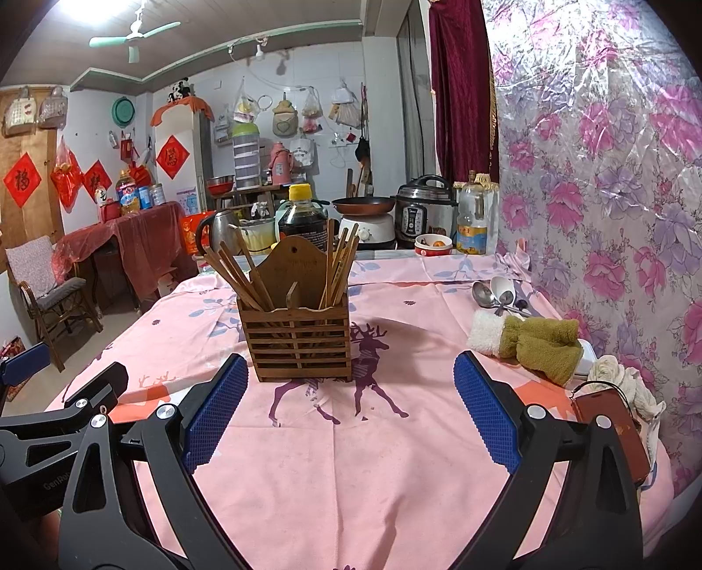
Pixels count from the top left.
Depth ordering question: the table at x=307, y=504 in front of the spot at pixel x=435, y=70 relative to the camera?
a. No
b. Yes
b.

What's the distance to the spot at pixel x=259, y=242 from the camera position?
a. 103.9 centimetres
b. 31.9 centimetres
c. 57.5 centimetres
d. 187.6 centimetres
a.

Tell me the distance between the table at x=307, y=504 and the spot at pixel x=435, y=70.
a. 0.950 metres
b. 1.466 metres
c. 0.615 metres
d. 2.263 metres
b.

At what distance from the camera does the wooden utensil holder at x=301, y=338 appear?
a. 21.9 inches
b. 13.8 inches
b.

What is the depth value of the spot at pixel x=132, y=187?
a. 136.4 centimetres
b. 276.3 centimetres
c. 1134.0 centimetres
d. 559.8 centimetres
a.

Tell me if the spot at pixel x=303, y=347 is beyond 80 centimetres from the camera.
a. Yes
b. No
b.

